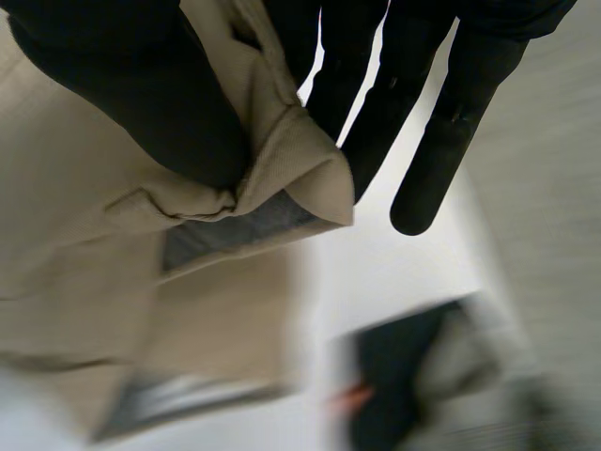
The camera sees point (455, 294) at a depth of 52.6 cm.
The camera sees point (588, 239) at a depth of 54.2 cm.
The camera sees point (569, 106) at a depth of 52.7 cm.
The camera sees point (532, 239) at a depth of 59.1 cm.
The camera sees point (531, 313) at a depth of 61.4 cm.
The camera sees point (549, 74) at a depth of 53.6 cm.
